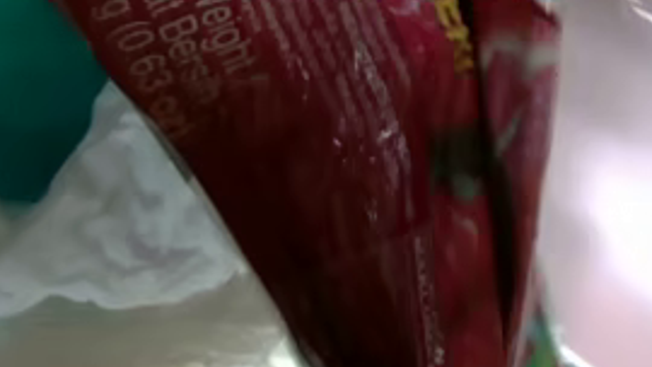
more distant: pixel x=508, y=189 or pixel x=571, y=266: pixel x=571, y=266
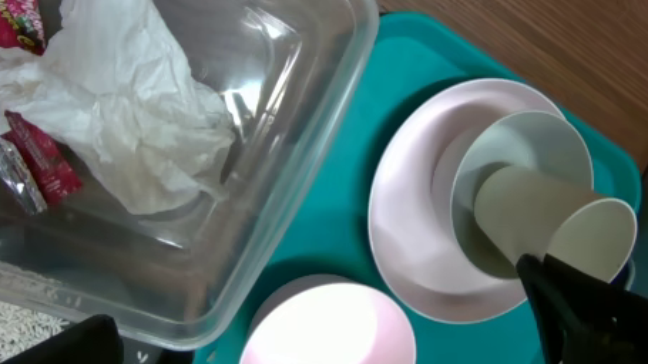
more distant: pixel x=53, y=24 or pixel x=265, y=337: pixel x=265, y=337
